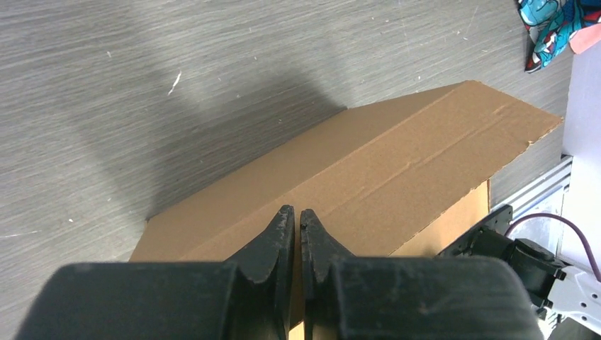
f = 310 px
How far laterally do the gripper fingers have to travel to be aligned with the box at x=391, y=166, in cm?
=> The left/right displacement of the box at x=391, y=166 relative to the tool tip is 5.3 centimeters right.
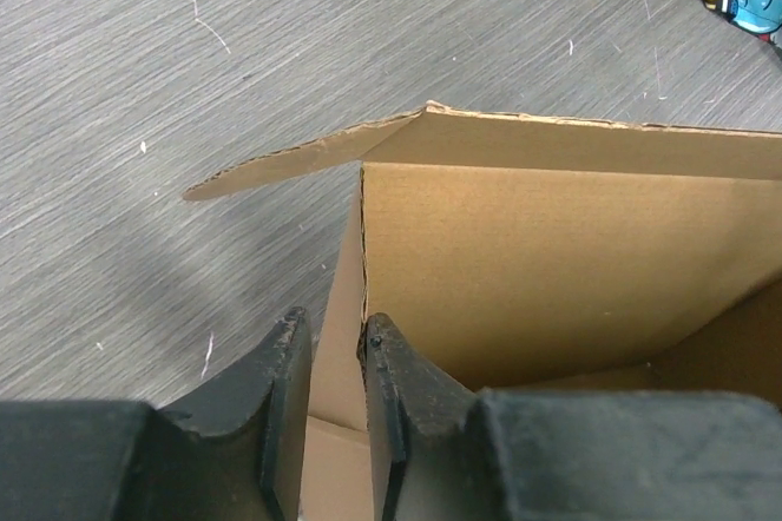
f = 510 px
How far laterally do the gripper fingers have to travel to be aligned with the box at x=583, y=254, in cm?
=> The left/right displacement of the box at x=583, y=254 relative to the tool tip is 9.8 centimeters right.
